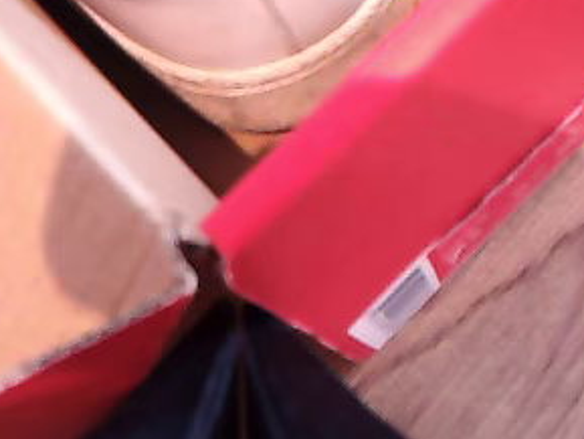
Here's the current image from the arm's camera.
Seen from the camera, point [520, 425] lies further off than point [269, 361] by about 9.2 cm.
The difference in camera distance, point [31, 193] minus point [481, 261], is -10.2 cm.
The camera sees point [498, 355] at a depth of 20.8 cm.
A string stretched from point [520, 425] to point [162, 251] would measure 12.6 cm.
